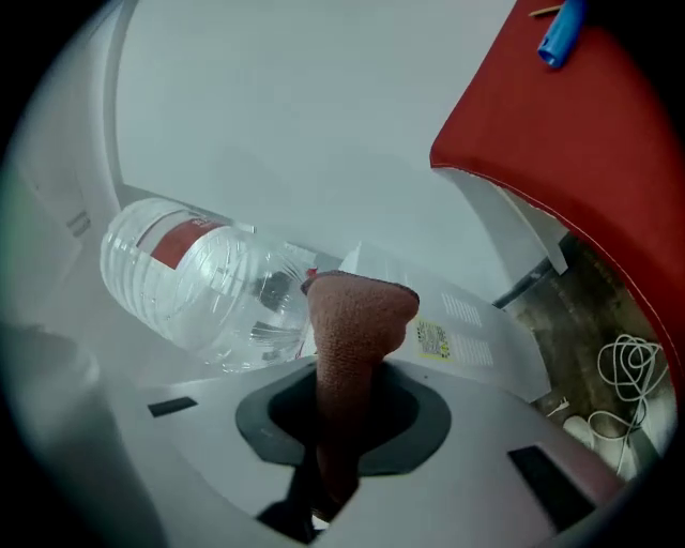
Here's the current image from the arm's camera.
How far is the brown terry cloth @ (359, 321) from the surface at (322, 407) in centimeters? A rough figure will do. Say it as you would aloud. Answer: five centimetres
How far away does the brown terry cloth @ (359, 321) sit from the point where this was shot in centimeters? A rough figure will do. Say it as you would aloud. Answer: eight centimetres
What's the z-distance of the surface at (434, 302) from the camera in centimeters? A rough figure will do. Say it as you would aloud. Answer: twenty-eight centimetres
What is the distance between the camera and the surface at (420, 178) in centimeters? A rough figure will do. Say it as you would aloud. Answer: thirty-five centimetres
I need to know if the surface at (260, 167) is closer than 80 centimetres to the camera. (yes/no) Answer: yes
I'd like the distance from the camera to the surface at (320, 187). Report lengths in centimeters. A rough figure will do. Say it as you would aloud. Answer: forty centimetres
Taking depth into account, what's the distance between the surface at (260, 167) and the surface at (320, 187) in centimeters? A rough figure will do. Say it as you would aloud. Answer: nineteen centimetres
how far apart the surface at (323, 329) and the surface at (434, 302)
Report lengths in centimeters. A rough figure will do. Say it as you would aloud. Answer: twenty-seven centimetres
